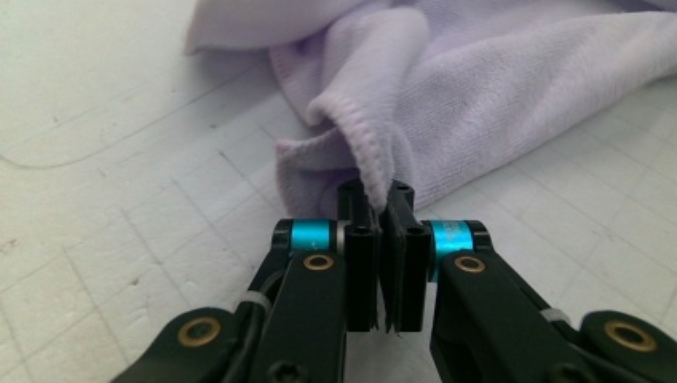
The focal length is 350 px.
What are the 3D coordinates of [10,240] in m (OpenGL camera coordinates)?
(-0.107, -0.016, -0.112)

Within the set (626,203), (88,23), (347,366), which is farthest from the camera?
(88,23)

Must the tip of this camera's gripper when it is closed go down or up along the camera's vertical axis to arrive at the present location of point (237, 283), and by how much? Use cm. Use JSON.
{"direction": "down", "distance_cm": 2.1}

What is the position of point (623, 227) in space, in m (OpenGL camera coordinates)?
(0.101, -0.013, -0.121)

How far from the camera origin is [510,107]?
0.125m

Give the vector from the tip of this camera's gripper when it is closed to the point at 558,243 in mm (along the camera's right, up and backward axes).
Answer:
(65, -10, -4)

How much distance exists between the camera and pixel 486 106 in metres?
0.117

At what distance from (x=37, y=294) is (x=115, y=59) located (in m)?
0.112

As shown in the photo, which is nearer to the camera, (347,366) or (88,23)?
(347,366)

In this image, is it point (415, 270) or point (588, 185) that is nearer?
point (415, 270)

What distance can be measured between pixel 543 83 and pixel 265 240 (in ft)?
0.379

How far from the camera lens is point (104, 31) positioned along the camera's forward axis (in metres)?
0.174

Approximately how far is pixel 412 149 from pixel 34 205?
0.428 feet

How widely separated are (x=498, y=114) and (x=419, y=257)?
7.6 centimetres

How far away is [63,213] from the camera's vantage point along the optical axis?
0.387 feet

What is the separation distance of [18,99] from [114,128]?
4.8cm

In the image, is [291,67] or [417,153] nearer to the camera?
[417,153]

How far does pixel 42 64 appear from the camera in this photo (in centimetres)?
15.9

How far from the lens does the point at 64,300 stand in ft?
0.336

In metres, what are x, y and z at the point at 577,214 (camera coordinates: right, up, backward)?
(0.086, -0.008, -0.124)

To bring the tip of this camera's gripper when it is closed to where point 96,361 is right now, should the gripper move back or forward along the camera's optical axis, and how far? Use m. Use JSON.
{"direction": "back", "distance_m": 0.020}

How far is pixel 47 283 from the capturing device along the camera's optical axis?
0.105 m

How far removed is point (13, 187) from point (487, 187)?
6.75 inches

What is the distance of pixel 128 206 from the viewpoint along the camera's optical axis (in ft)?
0.394

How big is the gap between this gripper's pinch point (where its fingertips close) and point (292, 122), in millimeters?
55

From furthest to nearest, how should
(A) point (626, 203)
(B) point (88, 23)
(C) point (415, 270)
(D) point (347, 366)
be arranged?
(B) point (88, 23) > (A) point (626, 203) > (D) point (347, 366) > (C) point (415, 270)

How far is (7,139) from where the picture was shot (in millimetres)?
135
